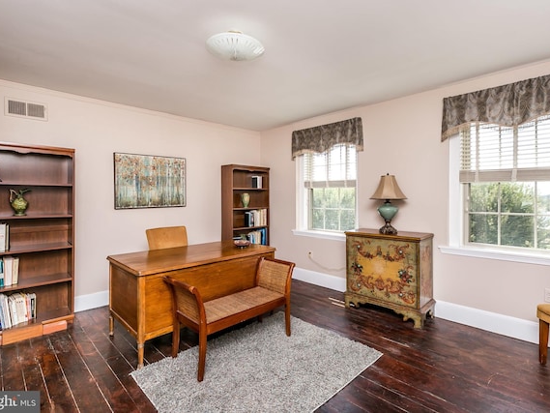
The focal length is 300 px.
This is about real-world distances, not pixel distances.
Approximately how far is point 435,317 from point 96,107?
436 centimetres

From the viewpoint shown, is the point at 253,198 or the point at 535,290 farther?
the point at 253,198

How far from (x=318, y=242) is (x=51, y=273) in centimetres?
313

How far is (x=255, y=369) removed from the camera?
2.19m

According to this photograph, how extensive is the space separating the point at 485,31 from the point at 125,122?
365 cm

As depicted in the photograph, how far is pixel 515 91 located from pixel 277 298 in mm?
2736

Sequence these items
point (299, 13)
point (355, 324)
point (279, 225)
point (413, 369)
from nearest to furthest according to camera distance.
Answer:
point (299, 13)
point (413, 369)
point (355, 324)
point (279, 225)

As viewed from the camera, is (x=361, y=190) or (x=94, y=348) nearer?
(x=94, y=348)

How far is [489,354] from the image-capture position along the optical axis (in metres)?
2.36

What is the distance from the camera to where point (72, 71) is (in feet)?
8.86

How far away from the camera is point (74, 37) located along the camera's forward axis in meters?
2.14

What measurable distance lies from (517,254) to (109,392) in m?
3.36

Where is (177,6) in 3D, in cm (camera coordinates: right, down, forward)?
(-57, -118, 179)

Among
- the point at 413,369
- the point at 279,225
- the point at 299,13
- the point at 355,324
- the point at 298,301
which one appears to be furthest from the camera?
the point at 279,225

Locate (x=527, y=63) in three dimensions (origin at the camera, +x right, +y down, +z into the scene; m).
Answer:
(2.13, -1.21, 2.49)

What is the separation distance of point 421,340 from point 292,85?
8.74 ft

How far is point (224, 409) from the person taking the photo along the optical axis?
1788 mm

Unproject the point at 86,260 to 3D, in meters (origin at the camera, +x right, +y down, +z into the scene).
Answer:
(-2.12, 0.61, 3.44)

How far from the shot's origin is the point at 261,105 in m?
3.68

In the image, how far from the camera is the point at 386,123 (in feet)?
11.5

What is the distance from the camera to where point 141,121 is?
3.82m

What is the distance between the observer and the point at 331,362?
228 centimetres

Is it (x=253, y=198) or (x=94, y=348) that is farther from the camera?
(x=253, y=198)
